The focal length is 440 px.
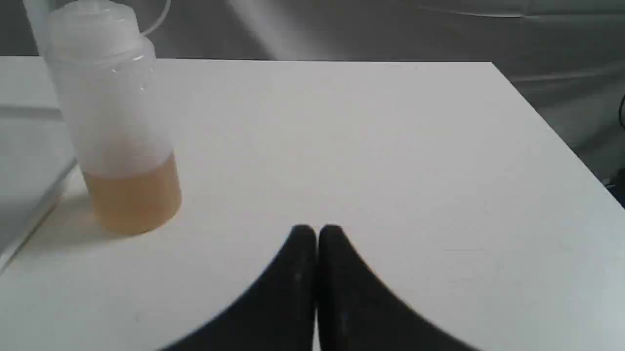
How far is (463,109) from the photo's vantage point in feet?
1.911

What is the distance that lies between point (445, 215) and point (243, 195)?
0.613 ft

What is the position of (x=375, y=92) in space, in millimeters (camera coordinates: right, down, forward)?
(87, -101, 609)

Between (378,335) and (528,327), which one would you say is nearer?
(378,335)

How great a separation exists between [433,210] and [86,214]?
0.306 metres

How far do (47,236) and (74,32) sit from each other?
170 mm

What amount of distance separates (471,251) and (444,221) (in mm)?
39

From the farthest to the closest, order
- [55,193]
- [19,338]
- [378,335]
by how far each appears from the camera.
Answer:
[55,193]
[19,338]
[378,335]

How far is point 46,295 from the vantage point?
0.993 feet

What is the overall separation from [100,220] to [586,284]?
0.392 metres

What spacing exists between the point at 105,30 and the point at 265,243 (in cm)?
19.3

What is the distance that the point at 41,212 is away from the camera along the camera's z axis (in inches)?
14.59

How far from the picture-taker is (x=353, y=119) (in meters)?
0.541

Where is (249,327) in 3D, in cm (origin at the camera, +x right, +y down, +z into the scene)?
(-1.0, 2.5, 6.8)

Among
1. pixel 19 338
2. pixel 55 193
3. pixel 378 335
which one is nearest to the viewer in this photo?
pixel 378 335

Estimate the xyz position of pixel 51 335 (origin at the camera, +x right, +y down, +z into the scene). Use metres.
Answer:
(-0.166, 0.109, 0.278)

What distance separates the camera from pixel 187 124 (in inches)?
19.78

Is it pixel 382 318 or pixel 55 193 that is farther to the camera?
pixel 55 193

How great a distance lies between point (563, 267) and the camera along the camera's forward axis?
358mm

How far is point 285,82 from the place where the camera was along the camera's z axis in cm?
61.5

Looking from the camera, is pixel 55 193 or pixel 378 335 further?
pixel 55 193

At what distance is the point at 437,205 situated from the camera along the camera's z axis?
0.412 metres

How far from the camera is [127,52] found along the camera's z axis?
11.35 inches
